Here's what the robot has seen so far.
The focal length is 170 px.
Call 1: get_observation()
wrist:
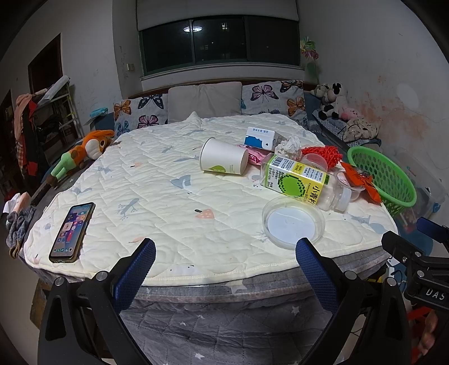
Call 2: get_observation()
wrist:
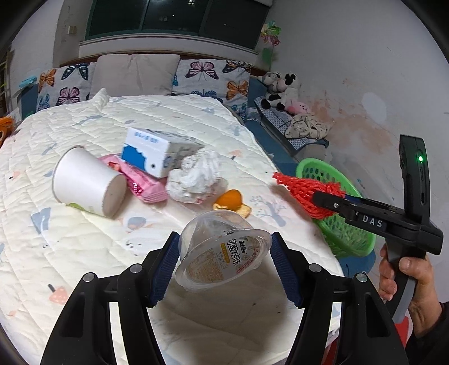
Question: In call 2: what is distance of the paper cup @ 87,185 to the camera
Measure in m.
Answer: 0.138 meters

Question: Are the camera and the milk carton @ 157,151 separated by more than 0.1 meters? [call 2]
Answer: yes

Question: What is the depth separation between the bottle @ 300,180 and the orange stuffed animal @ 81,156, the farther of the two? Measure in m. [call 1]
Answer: 0.219 meters

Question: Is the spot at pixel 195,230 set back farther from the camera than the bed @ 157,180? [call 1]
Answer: no

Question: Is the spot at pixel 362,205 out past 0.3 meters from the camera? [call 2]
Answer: no

